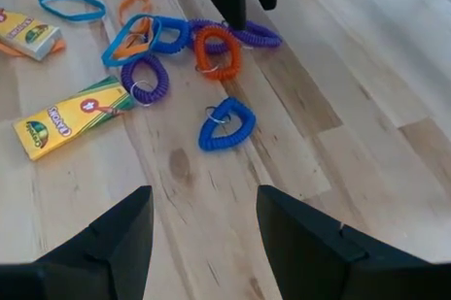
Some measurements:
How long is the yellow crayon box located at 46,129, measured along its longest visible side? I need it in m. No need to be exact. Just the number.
0.10
